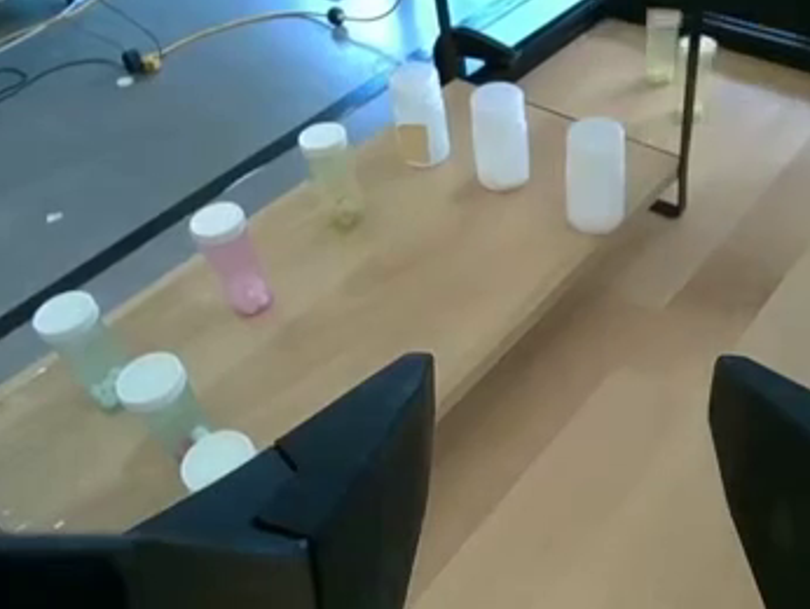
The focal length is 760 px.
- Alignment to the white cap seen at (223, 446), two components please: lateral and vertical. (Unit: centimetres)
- 11.5 cm to the left, 10.3 cm down.
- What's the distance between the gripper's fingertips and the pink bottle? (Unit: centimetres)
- Approximately 31.2 cm.
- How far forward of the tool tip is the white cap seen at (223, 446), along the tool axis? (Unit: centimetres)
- Approximately 14.6 cm.
